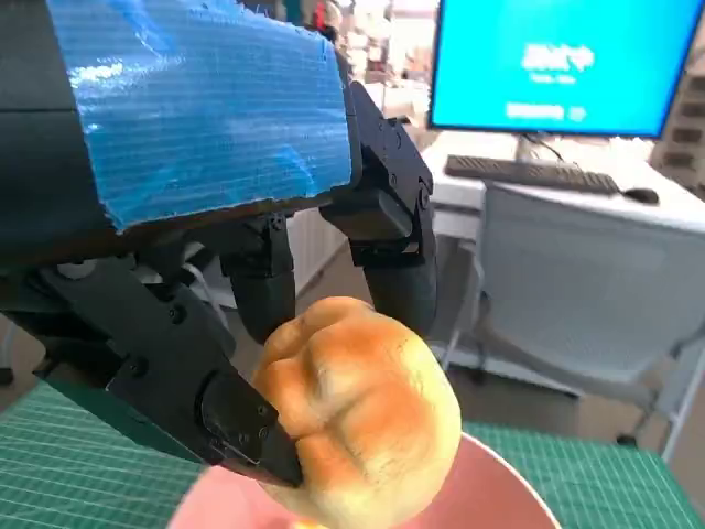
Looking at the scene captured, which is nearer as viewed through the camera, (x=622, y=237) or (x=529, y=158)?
(x=622, y=237)

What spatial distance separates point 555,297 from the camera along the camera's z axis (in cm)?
91.0

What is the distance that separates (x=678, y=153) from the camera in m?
3.652

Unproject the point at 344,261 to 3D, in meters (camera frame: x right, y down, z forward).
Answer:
(-0.036, -0.030, 2.340)

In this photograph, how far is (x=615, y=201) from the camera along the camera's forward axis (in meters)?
1.002

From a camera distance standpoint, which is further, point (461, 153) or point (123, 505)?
point (461, 153)

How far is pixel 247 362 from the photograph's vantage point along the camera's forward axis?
1532 millimetres

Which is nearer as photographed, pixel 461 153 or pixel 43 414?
pixel 43 414

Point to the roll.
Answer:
(359, 410)

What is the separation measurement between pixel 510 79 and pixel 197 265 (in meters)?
1.070

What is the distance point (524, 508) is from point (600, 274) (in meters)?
0.733

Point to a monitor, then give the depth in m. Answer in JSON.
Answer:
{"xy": [562, 66], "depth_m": 1.001}

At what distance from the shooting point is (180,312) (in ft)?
0.318

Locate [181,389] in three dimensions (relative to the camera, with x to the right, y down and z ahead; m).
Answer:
(-0.037, 0.027, 0.093)

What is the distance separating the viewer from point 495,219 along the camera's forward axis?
0.909 metres

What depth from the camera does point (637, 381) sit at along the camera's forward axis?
0.913m

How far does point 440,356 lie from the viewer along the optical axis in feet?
5.251

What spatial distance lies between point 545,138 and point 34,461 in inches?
54.54

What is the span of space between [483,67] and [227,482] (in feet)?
3.449
